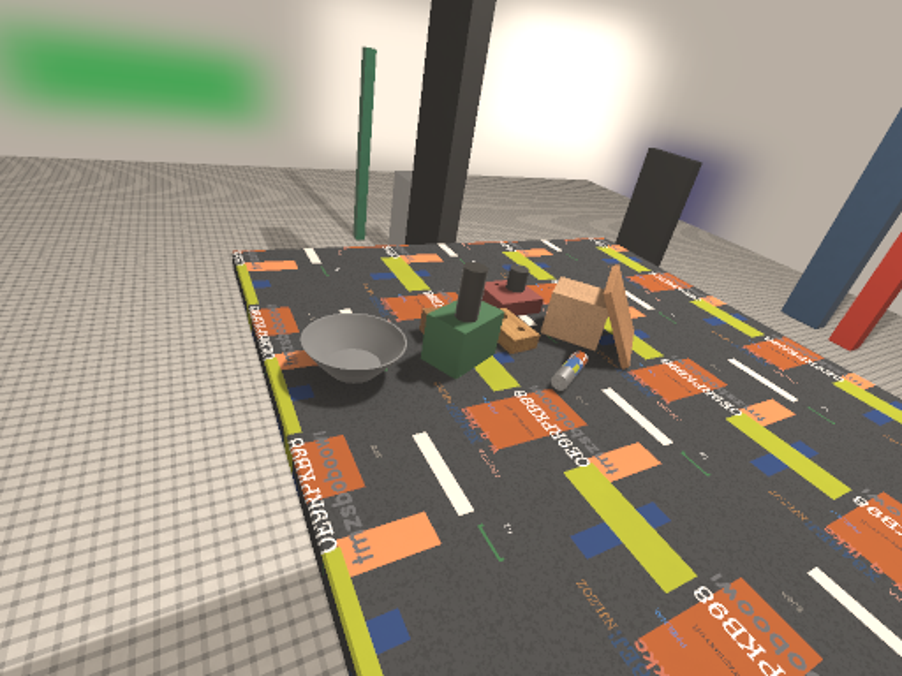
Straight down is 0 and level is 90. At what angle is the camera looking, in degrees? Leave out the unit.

59

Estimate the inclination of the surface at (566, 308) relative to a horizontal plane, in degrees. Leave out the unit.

90

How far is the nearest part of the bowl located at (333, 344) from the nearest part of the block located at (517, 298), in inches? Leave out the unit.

7

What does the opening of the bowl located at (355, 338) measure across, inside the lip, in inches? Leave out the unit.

4

